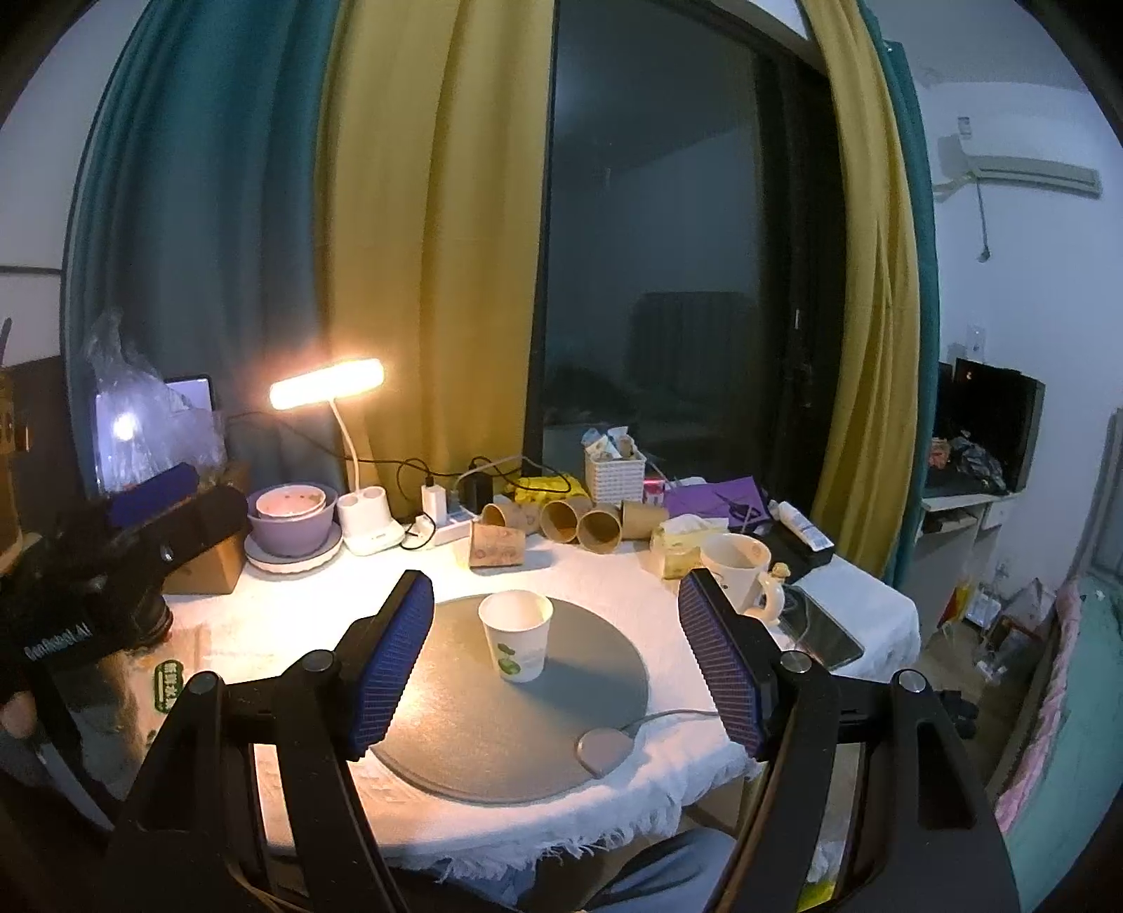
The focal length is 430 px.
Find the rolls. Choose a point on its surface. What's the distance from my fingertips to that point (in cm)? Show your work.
Where the fingertips would meet: pixel (558, 578), depth ~ 12.9 cm
Rolls: pixel (597, 527), depth ~ 71.4 cm
Ahead = object depth - fingertip depth = 71.4 - 12.9 = 58.5 cm
Right of the fingertips ~ 7.0 cm
Down from the fingertips ~ 7.8 cm
Distance = sqrt(ahead**2 + right**2 + down**2) = sqrt(58.5**2 + 7.0**2 + 7.8**2) = 59.4 cm
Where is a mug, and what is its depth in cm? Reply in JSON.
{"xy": [734, 571], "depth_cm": 48.8}
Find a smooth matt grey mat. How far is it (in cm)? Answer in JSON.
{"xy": [597, 696], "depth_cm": 39.4}
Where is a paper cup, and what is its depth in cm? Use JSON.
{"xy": [514, 636], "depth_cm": 38.3}
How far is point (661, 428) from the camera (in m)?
1.134
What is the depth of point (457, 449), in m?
0.746
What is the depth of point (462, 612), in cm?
52.4
